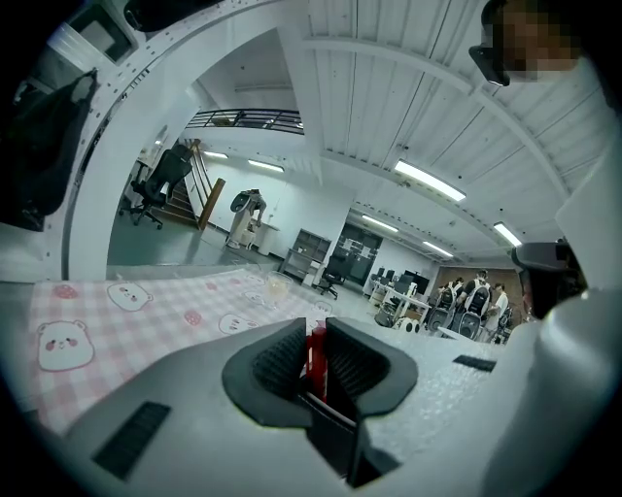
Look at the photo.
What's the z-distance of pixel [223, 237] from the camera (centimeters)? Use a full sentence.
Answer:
Seen from the camera, pixel [223, 237] lies at a depth of 340.8 centimeters.
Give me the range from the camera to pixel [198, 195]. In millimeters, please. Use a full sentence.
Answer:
The camera is separated from pixel [198, 195] by 3028 millimeters.
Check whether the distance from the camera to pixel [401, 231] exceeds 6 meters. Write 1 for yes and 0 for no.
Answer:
0
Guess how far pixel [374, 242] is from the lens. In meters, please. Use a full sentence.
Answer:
Pixel [374, 242] is at a depth of 4.468 meters.
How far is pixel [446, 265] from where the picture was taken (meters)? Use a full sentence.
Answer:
Pixel [446, 265] has a depth from the camera of 4.088 meters.
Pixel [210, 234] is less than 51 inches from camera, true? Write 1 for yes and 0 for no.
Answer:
0
